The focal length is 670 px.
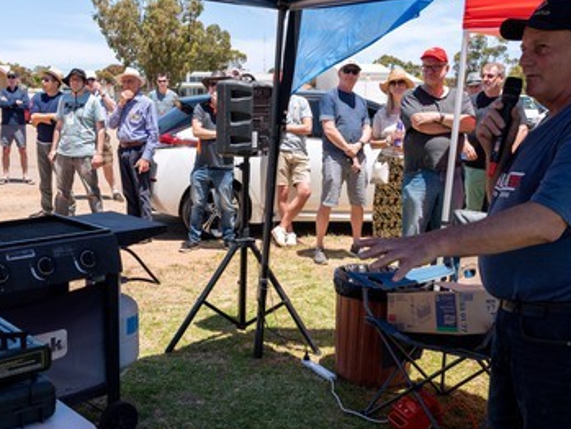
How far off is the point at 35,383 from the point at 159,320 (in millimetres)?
3473

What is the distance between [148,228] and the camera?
11.5 feet

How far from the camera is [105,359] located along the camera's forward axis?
11.1ft

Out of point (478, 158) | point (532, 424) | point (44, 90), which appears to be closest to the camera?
point (532, 424)

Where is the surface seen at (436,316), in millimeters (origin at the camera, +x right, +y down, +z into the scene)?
(759, 520, 3463)

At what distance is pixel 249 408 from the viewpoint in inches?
149

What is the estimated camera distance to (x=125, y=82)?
750cm

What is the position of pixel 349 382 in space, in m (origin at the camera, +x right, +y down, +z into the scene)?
(0.39, 1.05, 4.21)

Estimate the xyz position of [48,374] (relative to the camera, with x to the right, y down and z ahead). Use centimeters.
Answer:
(-117, 79, 322)

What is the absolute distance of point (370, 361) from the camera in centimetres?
412

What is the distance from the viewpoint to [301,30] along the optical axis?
186 inches

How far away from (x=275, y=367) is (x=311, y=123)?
374 cm

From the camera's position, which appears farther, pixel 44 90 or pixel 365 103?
pixel 44 90

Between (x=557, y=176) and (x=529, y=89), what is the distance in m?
0.41

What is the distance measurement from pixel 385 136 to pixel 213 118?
1.80 m

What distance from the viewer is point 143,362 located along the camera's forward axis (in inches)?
171

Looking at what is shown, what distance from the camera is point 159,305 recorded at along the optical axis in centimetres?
550

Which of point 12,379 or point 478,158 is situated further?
point 478,158

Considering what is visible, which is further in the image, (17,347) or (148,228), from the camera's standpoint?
(148,228)

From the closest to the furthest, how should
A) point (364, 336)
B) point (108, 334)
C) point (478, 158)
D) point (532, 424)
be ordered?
point (532, 424)
point (108, 334)
point (364, 336)
point (478, 158)

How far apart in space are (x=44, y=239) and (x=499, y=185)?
6.27 feet

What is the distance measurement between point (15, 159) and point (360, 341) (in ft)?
44.8

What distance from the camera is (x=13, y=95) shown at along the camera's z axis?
36.4ft
